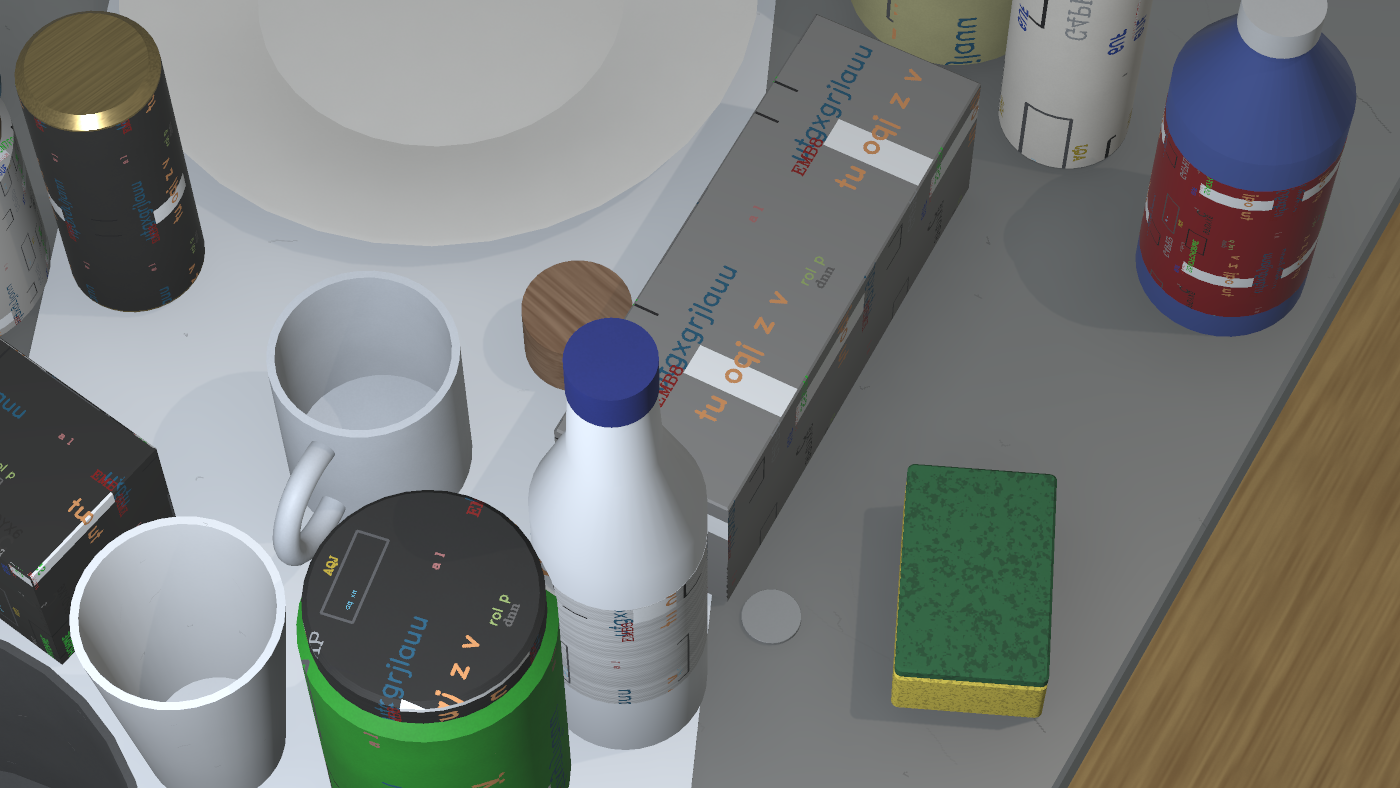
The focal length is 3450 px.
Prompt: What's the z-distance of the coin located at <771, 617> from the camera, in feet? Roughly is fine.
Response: I'd say 4 feet.

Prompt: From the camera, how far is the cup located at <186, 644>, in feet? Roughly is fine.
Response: Estimated at 4 feet.

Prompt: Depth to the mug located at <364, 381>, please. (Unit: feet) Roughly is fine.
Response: Somewhere near 4 feet.

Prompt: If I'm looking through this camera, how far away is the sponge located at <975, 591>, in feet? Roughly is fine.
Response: Estimated at 4 feet.

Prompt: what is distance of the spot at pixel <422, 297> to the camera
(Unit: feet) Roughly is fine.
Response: About 4 feet from the camera.

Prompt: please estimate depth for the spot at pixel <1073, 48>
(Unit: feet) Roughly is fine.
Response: Estimated at 4 feet.

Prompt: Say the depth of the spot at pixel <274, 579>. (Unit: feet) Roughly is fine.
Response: Roughly 4 feet.

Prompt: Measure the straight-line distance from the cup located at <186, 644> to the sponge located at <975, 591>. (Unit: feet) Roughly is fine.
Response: My estimate is 1 foot.

